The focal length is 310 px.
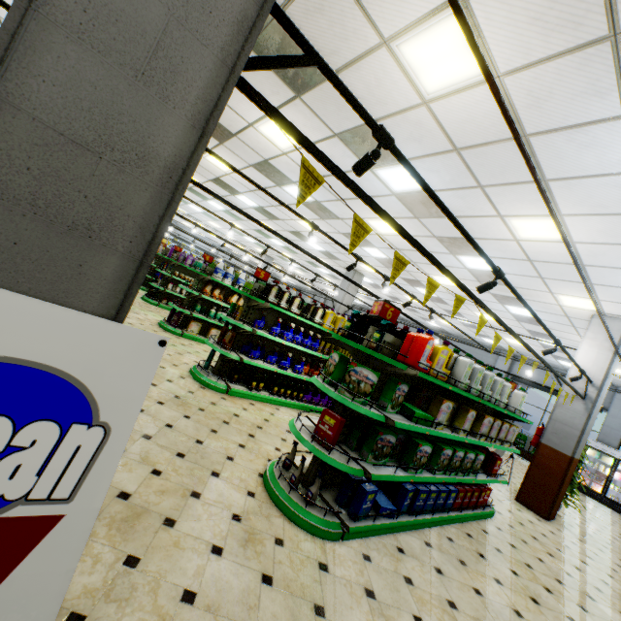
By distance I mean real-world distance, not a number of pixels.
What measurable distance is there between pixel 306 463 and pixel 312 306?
3458 mm

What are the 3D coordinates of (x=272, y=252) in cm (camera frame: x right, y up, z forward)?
(-251, 379, 2036)

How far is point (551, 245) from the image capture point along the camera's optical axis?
5656mm

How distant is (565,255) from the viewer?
19.0 ft

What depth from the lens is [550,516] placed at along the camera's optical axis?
715 cm

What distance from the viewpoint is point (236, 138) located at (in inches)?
275

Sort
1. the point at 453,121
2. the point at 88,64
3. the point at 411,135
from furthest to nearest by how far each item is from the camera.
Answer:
the point at 411,135
the point at 453,121
the point at 88,64

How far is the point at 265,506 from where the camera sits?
10.6ft

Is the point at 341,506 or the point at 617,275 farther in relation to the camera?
the point at 617,275

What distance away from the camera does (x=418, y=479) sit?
12.5ft

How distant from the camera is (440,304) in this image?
1385 centimetres

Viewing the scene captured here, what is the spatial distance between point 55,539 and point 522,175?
18.6 feet

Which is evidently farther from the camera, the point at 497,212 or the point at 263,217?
the point at 263,217

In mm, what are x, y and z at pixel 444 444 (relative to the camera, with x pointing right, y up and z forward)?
(1880, -1880, 4344)

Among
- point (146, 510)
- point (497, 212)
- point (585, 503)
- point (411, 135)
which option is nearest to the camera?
point (146, 510)

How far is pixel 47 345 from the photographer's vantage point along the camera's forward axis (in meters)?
0.90

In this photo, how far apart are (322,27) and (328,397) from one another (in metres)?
6.97

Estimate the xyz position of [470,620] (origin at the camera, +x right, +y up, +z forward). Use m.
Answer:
(1.49, -2.90, 2.90)

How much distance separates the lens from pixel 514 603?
3.48 metres

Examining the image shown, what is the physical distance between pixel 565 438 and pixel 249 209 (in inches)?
474

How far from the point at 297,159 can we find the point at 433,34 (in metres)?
3.98

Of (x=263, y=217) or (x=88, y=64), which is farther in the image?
(x=263, y=217)

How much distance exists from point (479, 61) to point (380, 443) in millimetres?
3593
